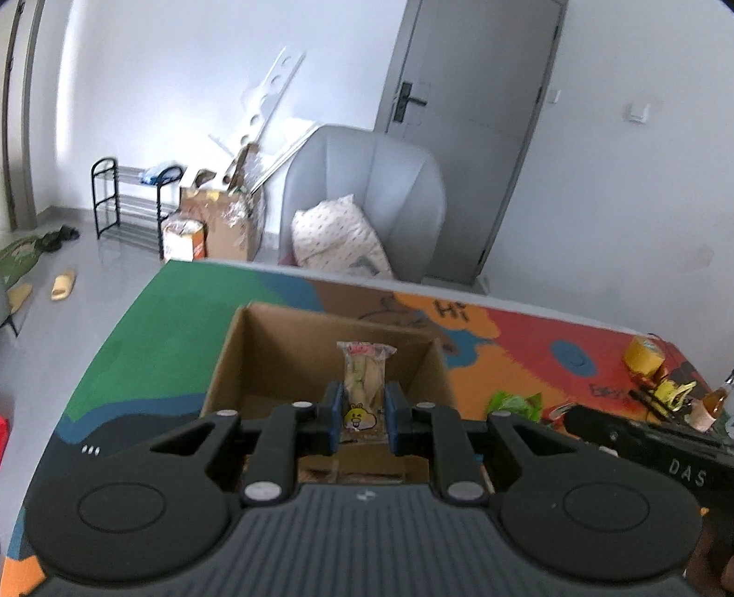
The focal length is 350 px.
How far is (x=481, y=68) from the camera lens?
146.8cm

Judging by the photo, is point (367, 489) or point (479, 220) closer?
point (367, 489)

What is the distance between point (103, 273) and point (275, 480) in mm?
1962

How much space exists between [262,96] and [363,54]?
557mm

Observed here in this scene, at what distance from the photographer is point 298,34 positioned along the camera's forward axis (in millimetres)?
1357

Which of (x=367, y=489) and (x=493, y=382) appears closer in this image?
(x=367, y=489)

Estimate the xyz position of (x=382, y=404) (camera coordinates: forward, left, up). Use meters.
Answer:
(0.135, -0.006, -0.042)

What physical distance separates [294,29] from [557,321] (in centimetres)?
176.5

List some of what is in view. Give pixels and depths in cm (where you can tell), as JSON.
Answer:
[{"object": "open cardboard box", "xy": [228, 349], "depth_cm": 20.8}, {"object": "grey armchair", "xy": [368, 192], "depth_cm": 99.9}, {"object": "clear snack packet", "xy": [363, 382]}, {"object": "yellow tape roll", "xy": [643, 354], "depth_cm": 46.1}, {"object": "small bottle", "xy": [714, 406]}]

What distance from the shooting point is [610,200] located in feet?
3.433

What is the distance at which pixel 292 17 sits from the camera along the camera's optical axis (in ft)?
4.263

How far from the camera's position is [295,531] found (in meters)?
0.047

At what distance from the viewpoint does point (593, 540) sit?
0.123ft

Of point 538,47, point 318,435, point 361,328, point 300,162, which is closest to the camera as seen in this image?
point 318,435

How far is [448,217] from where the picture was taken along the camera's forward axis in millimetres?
1945

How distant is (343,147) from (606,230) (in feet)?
3.270

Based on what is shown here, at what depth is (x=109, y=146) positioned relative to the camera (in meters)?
1.558

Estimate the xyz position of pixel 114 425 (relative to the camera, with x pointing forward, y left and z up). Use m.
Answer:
(0.223, 0.217, -0.107)
